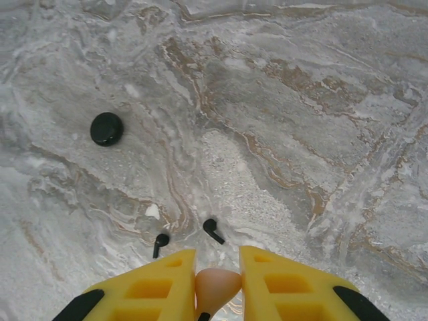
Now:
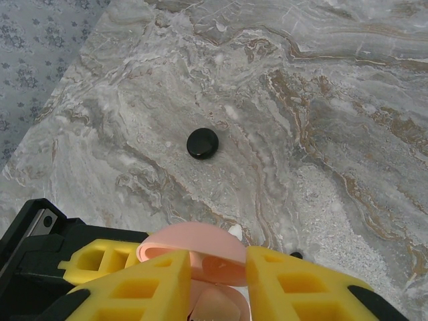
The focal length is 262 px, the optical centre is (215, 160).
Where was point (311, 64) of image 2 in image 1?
[202, 26]
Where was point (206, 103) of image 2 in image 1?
[106, 86]
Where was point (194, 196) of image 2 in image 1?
[109, 185]
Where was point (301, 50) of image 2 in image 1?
[191, 12]
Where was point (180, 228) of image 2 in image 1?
moved
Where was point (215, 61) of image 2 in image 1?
[108, 39]
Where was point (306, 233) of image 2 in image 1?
[217, 199]
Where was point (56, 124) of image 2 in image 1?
out of view
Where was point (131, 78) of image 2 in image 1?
[24, 72]
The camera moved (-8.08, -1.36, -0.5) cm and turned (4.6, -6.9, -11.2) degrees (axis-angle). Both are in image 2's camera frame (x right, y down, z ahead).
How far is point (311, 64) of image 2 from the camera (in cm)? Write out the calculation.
In image 1: (202, 26)
Lens distortion: small
Corrected for the turn = (202, 26) rotated by (-4.6, 6.9, 11.2) degrees = (257, 54)
Shift in x = 257 − 311 = -54 px
Pixels from centre = 257 − 215 = 42 px
Depth = (focal length × move right − pixels from centre × move ahead) / shift = (262 × (-8.08) − 42 × (-0.5)) / (-54) = (-2116.96 − (-21)) / (-54) = -2095.96 / (-54) = 38.8 cm
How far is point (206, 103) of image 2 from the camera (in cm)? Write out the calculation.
In image 1: (106, 86)
Lens distortion: small
Corrected for the turn = (106, 86) rotated by (-4.6, 6.9, 11.2) degrees = (156, 95)
Shift in x = 156 − 206 = -50 px
Pixels from centre = 156 − 215 = -59 px
Depth = (focal length × move right − pixels from centre × move ahead) / shift = (262 × (-8.08) − (-59) × (-0.5)) / (-50) = (-2116.96 − 29.5) / (-50) = -2146.46 / (-50) = 42.9 cm
